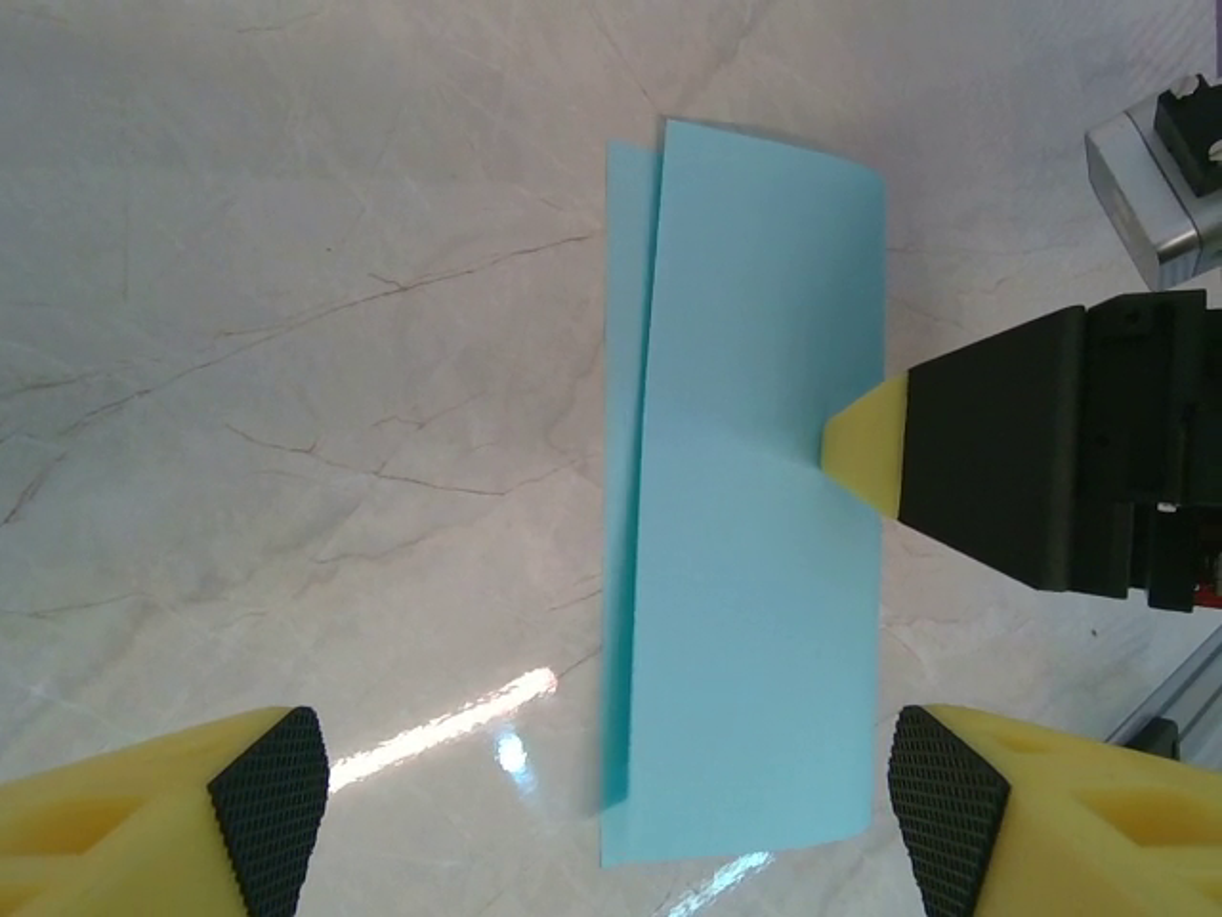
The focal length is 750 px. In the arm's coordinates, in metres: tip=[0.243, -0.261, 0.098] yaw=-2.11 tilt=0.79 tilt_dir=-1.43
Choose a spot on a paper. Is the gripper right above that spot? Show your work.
Paper: pixel (755, 480)
Where the gripper would land: (364, 634)
Gap right in the picture ≈ 0.118 m
Gap up in the picture ≈ 0.030 m
Picture right, in the arm's axes = (cos(yaw), sin(yaw)) = (cos(-2.11), sin(-2.11)) = (-0.513, -0.858)
Picture up, in the arm's axes = (-sin(yaw), cos(yaw)) = (0.858, -0.513)
Move = gap right × picture right + gap up × picture up = 0.118 × (-0.513, -0.858) + 0.030 × (0.858, -0.513) = (-0.035, -0.117) m
Goal = tip + move = (0.243, -0.261) + (-0.035, -0.117) = (0.208, -0.378) m
Length of the move = √((-0.035)² + (-0.117)²) = 0.122 m
Lined up (within 0.02 m)? 0.122 ≥ 0.02, so no
